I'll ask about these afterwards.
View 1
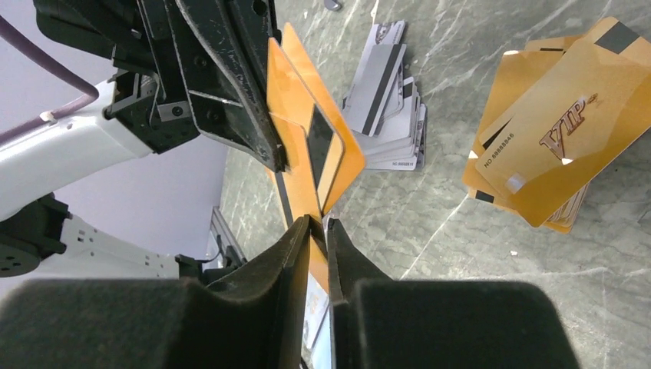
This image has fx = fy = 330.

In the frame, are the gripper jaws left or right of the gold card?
left

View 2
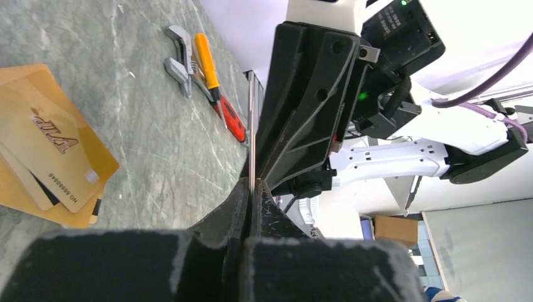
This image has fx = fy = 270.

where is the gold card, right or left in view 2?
left

